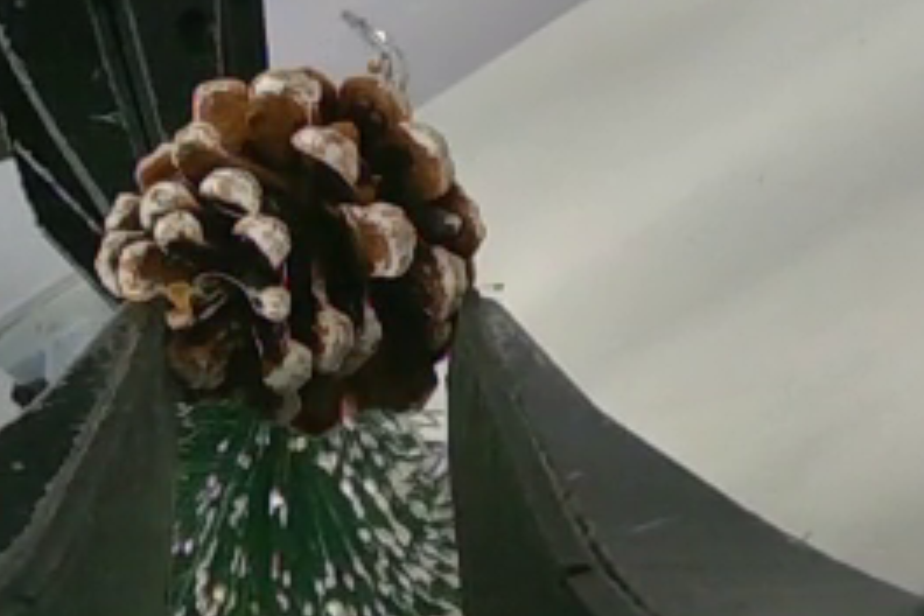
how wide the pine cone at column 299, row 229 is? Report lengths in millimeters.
Close to 37 mm.
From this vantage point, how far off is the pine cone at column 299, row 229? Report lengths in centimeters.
Its depth is about 14.8 cm.
